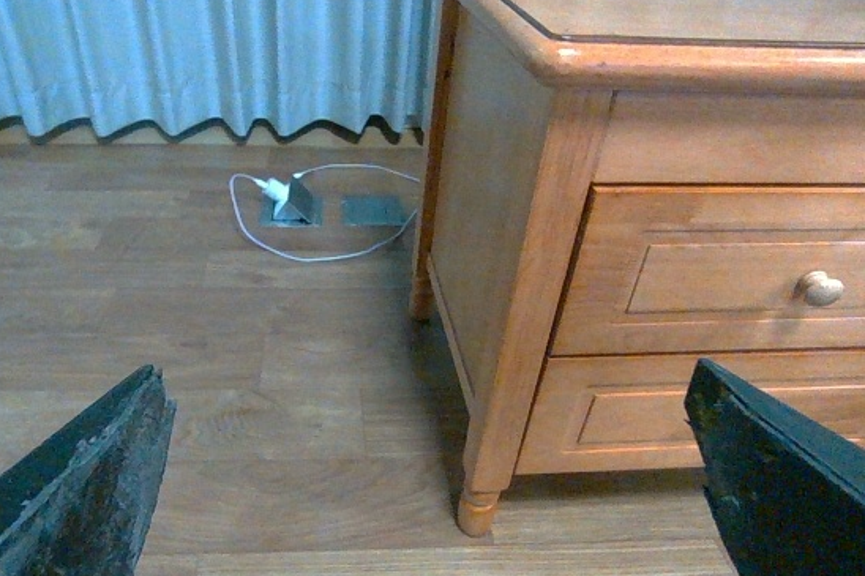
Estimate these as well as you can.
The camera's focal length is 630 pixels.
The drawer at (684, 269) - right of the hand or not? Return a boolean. True
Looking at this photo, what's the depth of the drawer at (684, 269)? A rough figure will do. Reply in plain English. 46 cm from the camera.
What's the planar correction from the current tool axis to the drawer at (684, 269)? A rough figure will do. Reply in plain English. You'd move 23 cm right and 17 cm down.
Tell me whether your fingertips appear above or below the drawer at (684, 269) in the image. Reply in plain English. The fingertips appear below the drawer at (684, 269) in the image.
